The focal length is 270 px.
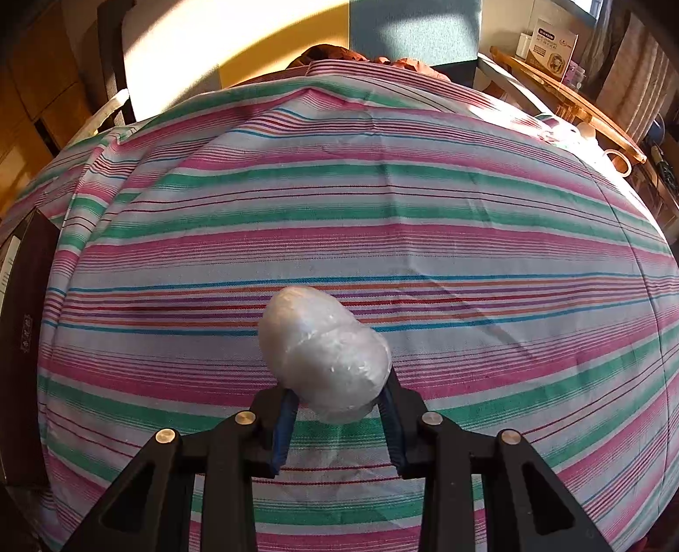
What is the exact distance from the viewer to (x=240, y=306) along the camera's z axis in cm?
14.6

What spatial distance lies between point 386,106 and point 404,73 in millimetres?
71

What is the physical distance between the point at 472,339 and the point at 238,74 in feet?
2.84

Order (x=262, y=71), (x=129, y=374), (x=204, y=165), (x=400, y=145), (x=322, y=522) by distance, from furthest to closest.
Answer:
(x=262, y=71), (x=400, y=145), (x=204, y=165), (x=129, y=374), (x=322, y=522)

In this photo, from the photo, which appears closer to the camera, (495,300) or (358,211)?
(495,300)

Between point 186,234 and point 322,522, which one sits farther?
point 186,234

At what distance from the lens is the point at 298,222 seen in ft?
0.58

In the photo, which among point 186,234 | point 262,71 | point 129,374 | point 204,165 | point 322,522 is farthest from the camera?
point 262,71

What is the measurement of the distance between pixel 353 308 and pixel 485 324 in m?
0.08

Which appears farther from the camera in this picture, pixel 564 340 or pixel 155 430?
pixel 564 340

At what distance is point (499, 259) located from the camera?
16.7cm

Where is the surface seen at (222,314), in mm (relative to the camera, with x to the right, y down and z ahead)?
(-68, 21, 144)

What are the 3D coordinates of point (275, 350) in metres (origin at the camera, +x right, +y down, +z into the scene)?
(-0.022, 0.026, 0.088)

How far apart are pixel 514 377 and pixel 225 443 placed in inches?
6.01

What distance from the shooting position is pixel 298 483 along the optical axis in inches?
3.97

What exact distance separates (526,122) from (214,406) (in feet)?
1.69

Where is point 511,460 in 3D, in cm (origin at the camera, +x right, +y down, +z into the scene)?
(4.8, 5.0, 5.0)

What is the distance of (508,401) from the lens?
12.0cm

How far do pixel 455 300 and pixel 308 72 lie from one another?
28.8cm

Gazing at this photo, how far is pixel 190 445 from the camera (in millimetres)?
61

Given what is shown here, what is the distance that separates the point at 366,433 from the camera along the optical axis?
11.5 centimetres

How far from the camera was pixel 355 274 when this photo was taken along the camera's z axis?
0.519ft

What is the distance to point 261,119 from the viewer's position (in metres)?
0.21
